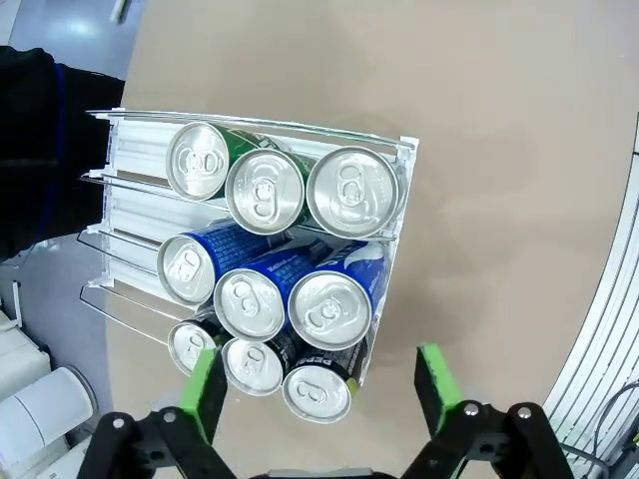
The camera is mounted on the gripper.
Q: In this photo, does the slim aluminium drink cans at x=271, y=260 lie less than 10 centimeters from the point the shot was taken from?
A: no
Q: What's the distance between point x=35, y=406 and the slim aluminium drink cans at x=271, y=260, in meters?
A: 2.235 meters
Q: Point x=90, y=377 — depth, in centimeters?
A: 183.8 centimeters
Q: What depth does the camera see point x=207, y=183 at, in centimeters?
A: 22.4 centimeters
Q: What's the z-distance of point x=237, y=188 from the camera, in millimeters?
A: 216 millimeters
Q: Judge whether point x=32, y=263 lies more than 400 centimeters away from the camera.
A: no
